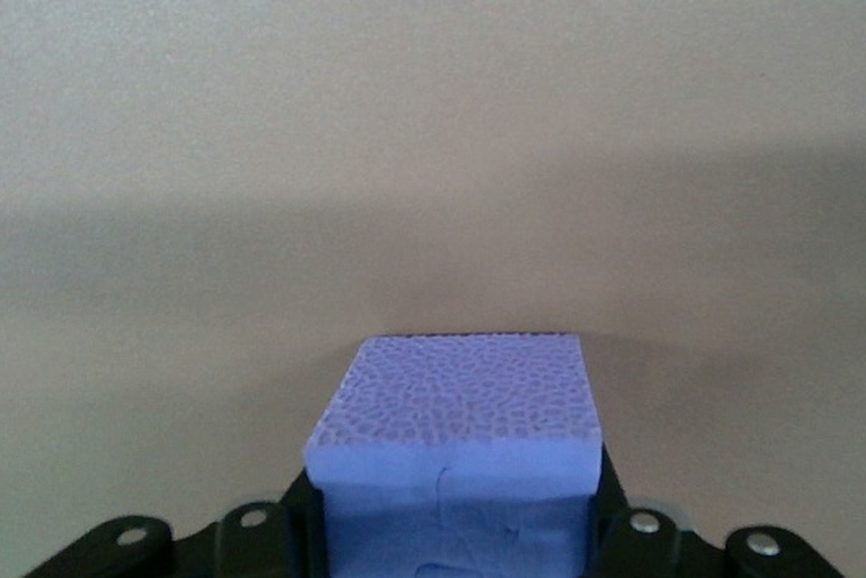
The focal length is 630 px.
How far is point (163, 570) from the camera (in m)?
0.105
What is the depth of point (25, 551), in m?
0.196
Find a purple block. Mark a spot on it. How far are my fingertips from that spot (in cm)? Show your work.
Where the fingertips would meet: pixel (466, 481), depth ≈ 16.4 cm
Purple block: pixel (455, 446), depth ≈ 12.3 cm
Forward = object depth - fingertip depth = 12.3 - 16.4 = -4.1 cm
Right of the fingertips ≈ 0.1 cm
Down from the fingertips ≈ -2.2 cm
Distance = √(forward² + right² + down²) = √((-4.1)² + 0.1² + (-2.2)²) = 4.7 cm
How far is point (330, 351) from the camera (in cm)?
17.7
